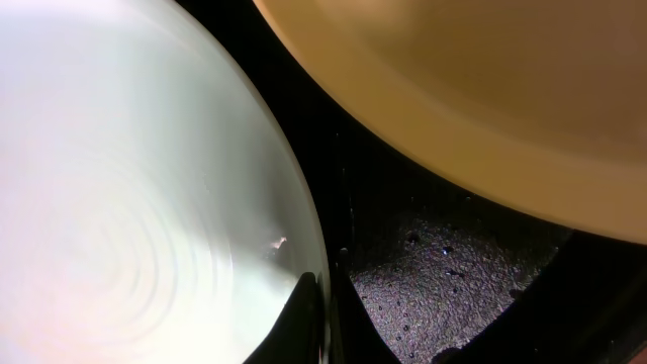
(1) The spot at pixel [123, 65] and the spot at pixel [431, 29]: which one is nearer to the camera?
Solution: The spot at pixel [431, 29]
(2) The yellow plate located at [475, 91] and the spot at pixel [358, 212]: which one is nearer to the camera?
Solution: The yellow plate located at [475, 91]
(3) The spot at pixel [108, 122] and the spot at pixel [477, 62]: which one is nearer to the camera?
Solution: The spot at pixel [477, 62]
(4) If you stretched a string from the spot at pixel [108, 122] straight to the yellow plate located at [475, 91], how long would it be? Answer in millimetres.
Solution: 103 millimetres
